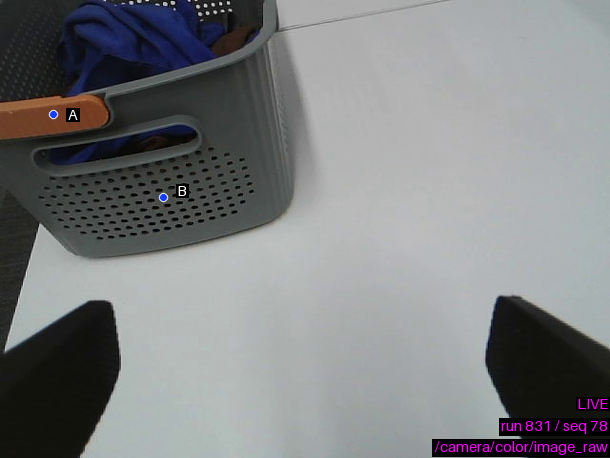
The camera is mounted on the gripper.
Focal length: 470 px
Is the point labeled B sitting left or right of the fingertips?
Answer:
left
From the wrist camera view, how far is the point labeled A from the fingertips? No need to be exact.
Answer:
around 0.26 m
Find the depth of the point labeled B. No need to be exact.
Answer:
around 0.40 m
